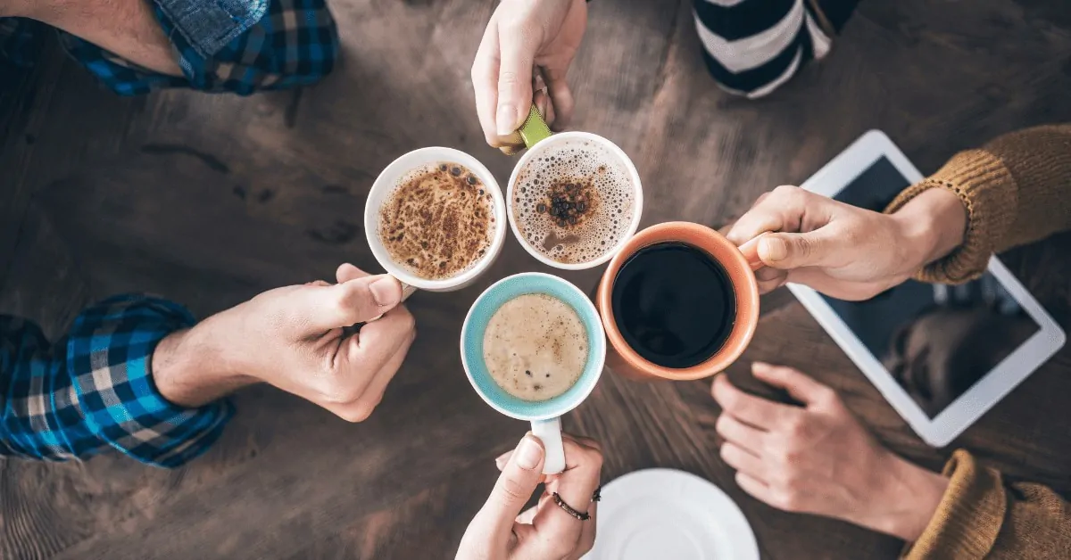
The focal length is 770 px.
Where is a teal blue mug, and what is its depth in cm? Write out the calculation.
Position in the image: (516, 405)
Edges: (516, 274), (557, 471)
Apparent size = √((557 - 516)² + (471 - 274)²) = 201 px
True size ≈ 12.0 cm
Distance = focal length · true size / apparent size = 770 · 12.0 / 201 = 46.0 cm
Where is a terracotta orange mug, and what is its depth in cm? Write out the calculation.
Position in the image: (737, 280)
Edges: (606, 366), (751, 243)
Apparent size = √((751 - 606)² + (366 - 243)²) = 190 px
True size ≈ 10.6 cm
Distance = focal length · true size / apparent size = 770 · 10.6 / 190 = 43.0 cm
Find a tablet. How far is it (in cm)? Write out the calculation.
Position in the image: (930, 319)
Edges: (831, 160), (987, 409)
Apparent size = √((987 - 831)² + (409 - 160)²) = 294 px
True size ≈ 21.7 cm
Distance = focal length · true size / apparent size = 770 · 21.7 / 294 = 56.8 cm
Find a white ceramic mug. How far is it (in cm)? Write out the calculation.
Position in the image: (389, 188)
Edges: (417, 150), (445, 291)
Apparent size = √((445 - 417)² + (291 - 150)²) = 144 px
True size ≈ 8.6 cm
Distance = focal length · true size / apparent size = 770 · 8.6 / 144 = 46.0 cm
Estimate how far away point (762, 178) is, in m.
0.57
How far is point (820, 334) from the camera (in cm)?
56.3
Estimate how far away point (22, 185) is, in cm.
58.6
